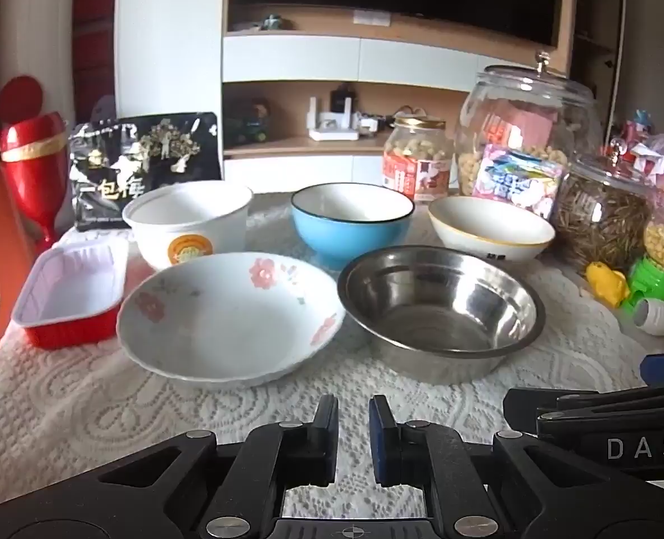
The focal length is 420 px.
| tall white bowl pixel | 188,225 |
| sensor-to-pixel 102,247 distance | 0.460 metres |
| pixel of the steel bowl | 442,311 |
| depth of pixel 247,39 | 1.535 metres |
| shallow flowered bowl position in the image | 230,316 |
